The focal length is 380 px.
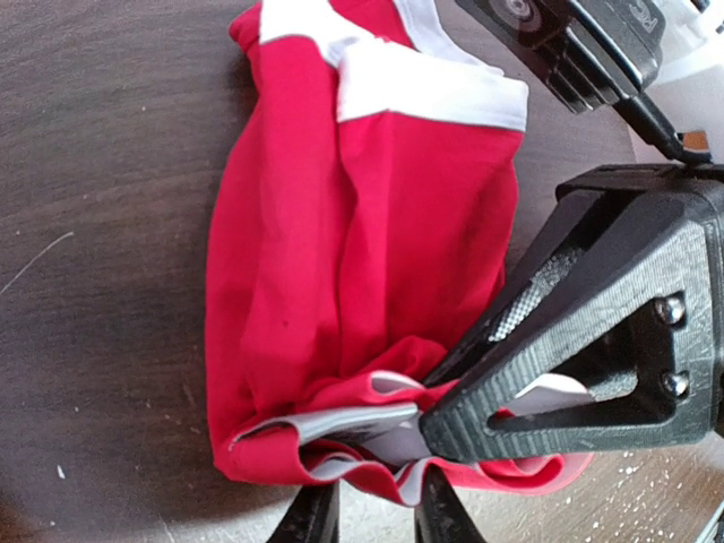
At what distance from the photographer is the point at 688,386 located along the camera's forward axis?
7.0cm

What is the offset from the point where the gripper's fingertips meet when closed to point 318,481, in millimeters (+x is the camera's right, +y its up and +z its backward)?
(-13, 8, 17)

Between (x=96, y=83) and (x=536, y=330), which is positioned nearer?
(x=536, y=330)

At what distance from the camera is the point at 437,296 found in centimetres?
12.2

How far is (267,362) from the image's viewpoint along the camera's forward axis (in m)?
0.093

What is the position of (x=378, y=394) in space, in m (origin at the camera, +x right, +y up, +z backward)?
(0.001, -0.027, -0.088)

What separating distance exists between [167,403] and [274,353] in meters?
0.043

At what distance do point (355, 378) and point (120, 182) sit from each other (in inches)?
3.77

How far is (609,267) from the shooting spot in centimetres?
6.9

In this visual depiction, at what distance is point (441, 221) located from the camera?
4.91 inches

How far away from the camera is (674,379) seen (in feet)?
0.233

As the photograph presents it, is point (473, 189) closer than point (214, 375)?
No

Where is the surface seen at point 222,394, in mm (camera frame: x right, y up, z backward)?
(-42, -31, -97)

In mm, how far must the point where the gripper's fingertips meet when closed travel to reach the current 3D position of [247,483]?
45

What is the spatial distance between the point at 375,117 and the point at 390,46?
2.8 centimetres

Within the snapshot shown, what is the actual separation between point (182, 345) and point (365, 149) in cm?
8.2

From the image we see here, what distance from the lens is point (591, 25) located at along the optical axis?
5.9 cm

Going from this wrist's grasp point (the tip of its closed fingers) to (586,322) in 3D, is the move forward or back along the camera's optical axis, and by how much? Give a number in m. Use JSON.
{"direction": "back", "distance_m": 0.024}

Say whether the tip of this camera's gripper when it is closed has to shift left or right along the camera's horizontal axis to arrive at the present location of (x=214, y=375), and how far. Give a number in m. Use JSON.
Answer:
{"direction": "left", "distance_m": 0.045}

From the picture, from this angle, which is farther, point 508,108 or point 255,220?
point 508,108

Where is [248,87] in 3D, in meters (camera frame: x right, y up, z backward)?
(-0.045, 0.070, -0.119)

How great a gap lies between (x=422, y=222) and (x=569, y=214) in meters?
0.047

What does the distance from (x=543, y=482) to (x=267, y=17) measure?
0.543ft

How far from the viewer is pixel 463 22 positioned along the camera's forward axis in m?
0.161

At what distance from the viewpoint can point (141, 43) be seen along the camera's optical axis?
4.17 inches
